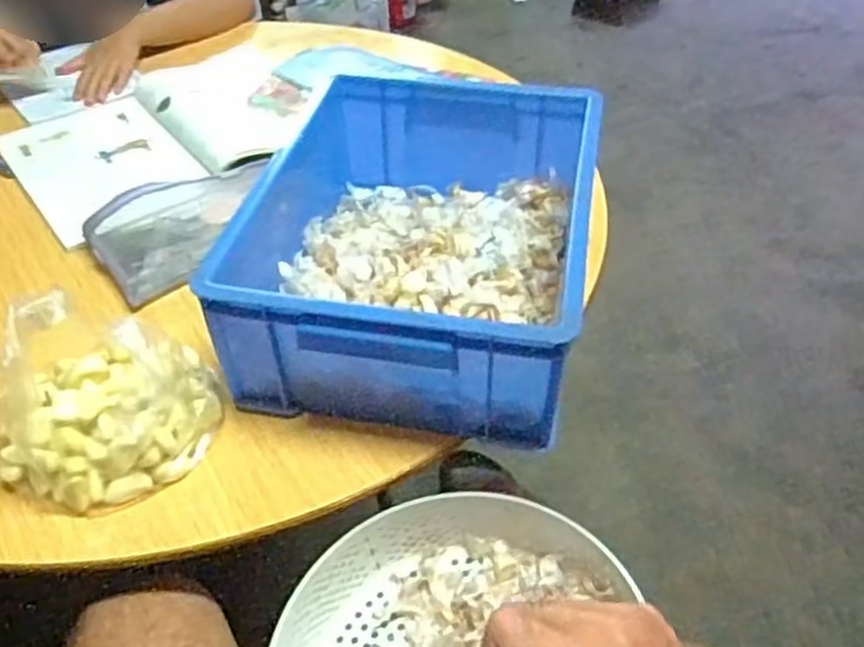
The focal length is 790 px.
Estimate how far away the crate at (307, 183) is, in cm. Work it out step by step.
Edges: (192, 277), (586, 277)
Actual size ≈ 33.3 cm
Apparent size = 586 - 192 = 394 px
Depth = focal length * actual size / apparent size = 790 * 33.3 / 394 = 66.8 cm
